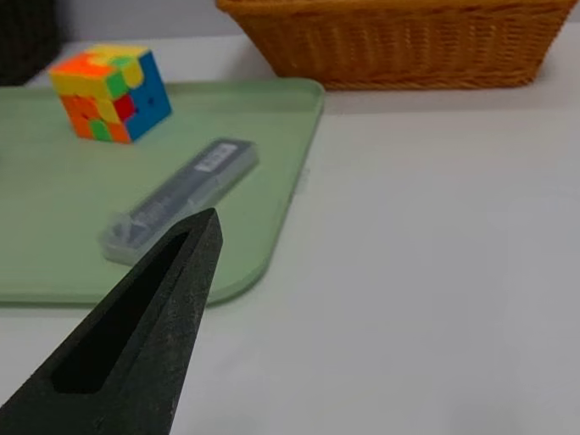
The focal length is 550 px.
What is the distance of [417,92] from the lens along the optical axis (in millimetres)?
465

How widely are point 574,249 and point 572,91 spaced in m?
0.206

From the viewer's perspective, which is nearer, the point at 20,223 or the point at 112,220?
the point at 112,220

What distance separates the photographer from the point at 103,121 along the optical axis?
45.4 centimetres

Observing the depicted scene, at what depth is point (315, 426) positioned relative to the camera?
227mm

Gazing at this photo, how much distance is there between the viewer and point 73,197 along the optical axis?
0.405 meters

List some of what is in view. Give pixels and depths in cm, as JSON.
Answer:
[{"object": "grey case", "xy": [182, 196], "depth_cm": 35.5}, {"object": "puzzle cube", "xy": [111, 93], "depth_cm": 43.4}]

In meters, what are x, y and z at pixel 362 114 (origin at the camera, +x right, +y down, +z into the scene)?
(0.060, -0.083, 0.447)

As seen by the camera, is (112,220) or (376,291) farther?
(112,220)

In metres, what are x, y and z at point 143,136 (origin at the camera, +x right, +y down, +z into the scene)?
(-0.112, -0.063, 0.464)

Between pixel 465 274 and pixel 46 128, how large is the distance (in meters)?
0.383

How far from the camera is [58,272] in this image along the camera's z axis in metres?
0.340

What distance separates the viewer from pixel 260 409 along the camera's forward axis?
23.9 cm

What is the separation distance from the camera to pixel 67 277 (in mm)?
335

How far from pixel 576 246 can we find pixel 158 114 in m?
0.340

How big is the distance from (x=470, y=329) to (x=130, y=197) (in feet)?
0.810

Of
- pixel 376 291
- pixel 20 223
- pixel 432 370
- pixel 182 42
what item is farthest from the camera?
pixel 182 42

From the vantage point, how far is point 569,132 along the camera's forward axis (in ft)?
1.241
